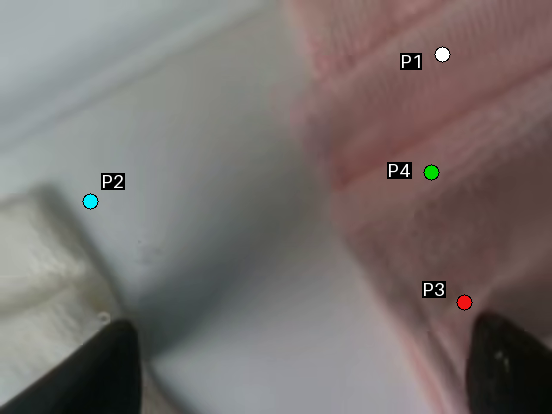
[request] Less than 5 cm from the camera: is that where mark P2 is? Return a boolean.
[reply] false
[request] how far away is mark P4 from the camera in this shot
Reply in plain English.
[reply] The camera is 9.1 cm from mark P4.
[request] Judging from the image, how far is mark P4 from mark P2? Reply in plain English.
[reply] Somewhere around 7.1 cm.
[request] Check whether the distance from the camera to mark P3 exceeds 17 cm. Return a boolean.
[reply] false
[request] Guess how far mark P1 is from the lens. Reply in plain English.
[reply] It's about 8.3 cm away.
